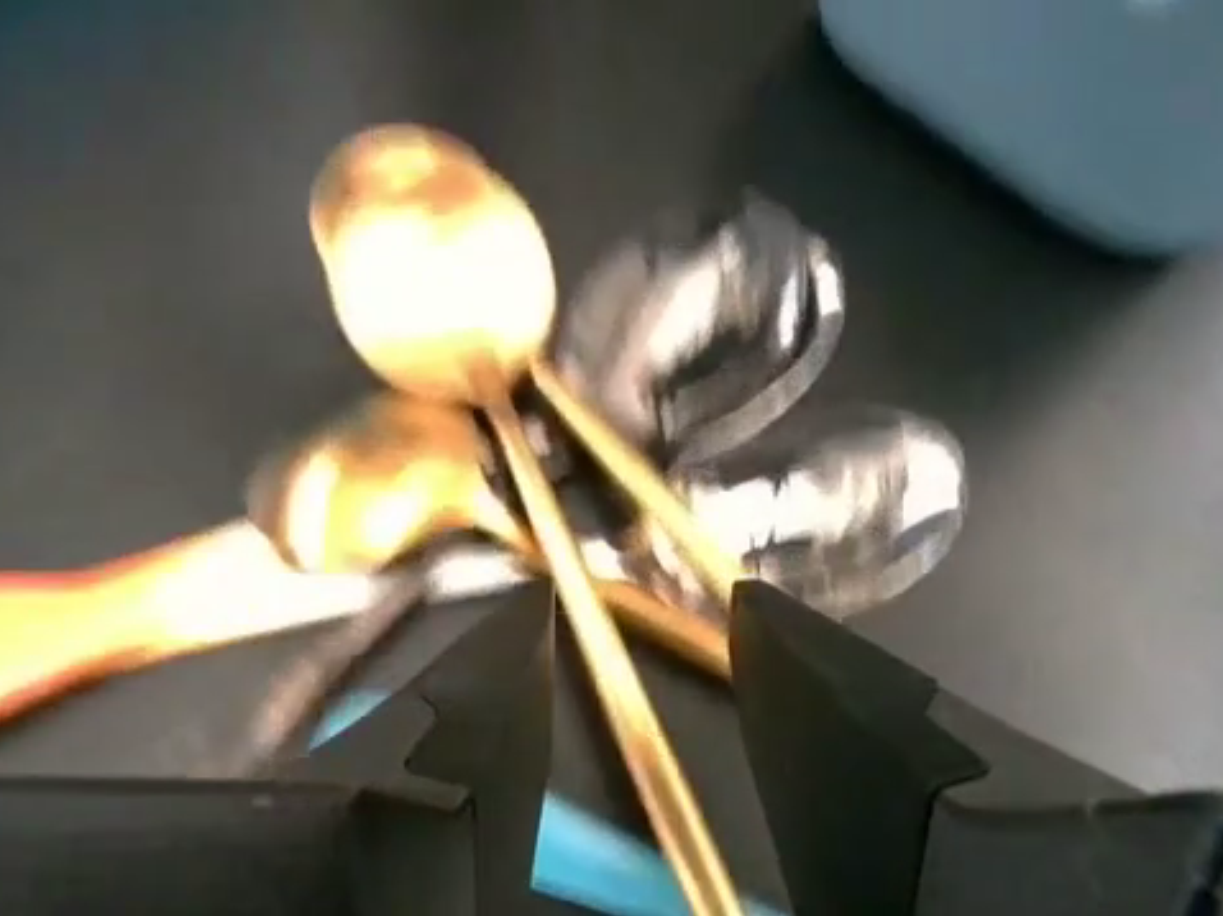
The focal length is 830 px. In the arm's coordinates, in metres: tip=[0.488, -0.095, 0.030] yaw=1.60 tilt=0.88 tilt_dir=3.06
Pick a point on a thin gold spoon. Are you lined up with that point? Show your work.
Thin gold spoon: pixel (433, 257)
Spot straight below the gripper: (612, 662)
Error right in the image: about -0.032 m
Error up in the image: about 0.066 m
Image right, in the arm's axes = (cos(yaw), sin(yaw)) = (cos(1.60), sin(1.60)) = (-0.029, 1.000)
Image up, in the arm's axes = (-sin(yaw), cos(yaw)) = (-1.000, -0.029)
Move = error right * image right + error up * image up = -0.032 * (-0.029, 1.000) + 0.066 * (-1.000, -0.029) = (-0.065, -0.034) m
Target = tip + move = (0.488, -0.095) + (-0.065, -0.034) = (0.423, -0.129) m
Length of the move = sqrt((-0.065)^2 + (-0.034)^2) = 0.073 m
Lined up (within 0.02 m)? 0.073 >= 0.02, so no
